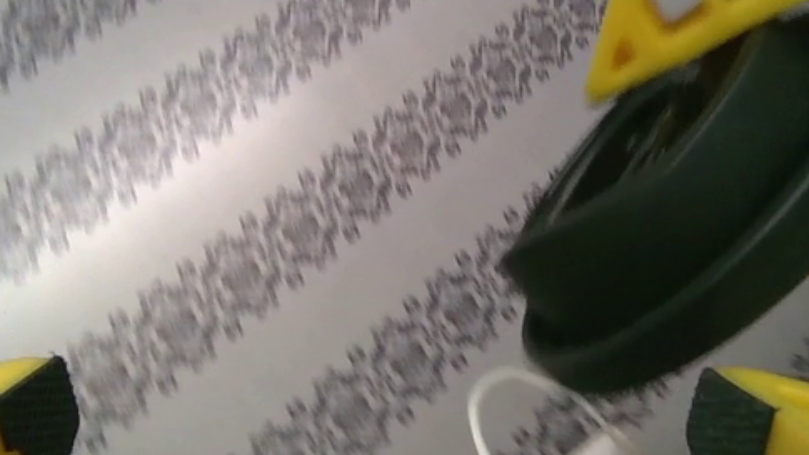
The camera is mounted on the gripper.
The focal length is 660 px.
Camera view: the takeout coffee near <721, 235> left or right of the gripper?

Easy: right.

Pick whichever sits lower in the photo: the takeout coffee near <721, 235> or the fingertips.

In the photo, the fingertips appear lower than the takeout coffee near <721, 235>.

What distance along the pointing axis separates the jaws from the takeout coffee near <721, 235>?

That'd be 9 millimetres.

